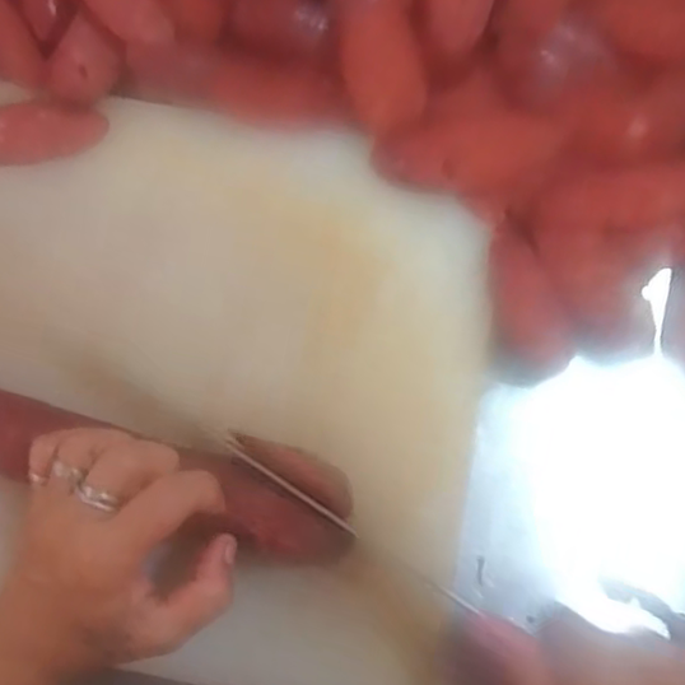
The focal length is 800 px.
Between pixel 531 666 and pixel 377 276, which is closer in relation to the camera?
pixel 531 666

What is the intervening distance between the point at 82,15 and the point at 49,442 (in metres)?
0.236

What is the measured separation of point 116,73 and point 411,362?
0.226 metres

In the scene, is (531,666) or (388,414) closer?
(531,666)

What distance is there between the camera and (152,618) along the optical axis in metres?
0.339

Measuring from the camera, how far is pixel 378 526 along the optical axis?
41.0 cm

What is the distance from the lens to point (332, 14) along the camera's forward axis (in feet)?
1.377

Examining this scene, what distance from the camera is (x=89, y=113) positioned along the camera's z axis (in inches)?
17.10

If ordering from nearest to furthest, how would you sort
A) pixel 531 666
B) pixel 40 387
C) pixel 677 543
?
pixel 531 666, pixel 40 387, pixel 677 543

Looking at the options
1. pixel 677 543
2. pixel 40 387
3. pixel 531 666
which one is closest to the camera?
pixel 531 666

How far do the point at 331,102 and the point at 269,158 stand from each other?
4.4 centimetres

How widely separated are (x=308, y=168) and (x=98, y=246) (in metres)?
0.122

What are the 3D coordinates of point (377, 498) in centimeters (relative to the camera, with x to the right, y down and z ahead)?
(1.6, 8.0, 41.5)

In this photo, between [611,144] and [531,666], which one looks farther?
[611,144]

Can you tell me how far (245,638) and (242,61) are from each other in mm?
302

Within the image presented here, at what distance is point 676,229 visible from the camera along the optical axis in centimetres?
44.2

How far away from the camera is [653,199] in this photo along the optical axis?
43.4 centimetres

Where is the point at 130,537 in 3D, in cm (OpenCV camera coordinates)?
(-8.8, 8.0, 32.0)

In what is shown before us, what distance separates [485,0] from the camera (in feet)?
1.351

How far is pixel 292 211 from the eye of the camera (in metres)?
0.437

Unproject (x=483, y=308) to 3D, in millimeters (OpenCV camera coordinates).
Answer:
(72, -18, 438)

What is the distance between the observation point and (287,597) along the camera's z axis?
0.399 metres

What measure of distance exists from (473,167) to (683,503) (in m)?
0.209
